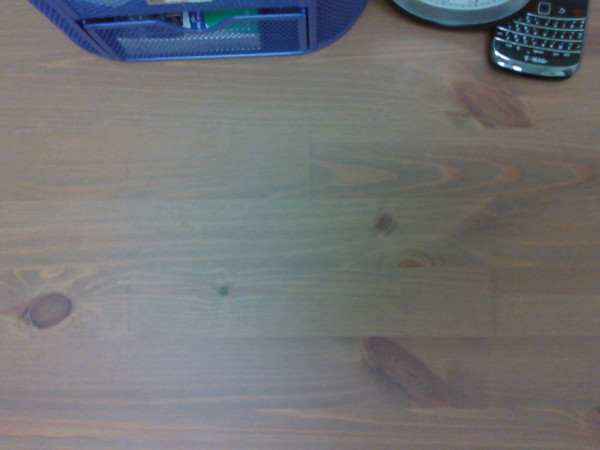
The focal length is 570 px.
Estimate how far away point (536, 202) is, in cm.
39.8
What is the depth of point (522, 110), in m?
0.404
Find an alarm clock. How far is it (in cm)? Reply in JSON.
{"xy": [448, 16], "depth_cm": 39.2}
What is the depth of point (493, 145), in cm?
40.2
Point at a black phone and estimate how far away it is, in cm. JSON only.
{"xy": [538, 42], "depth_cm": 39.6}
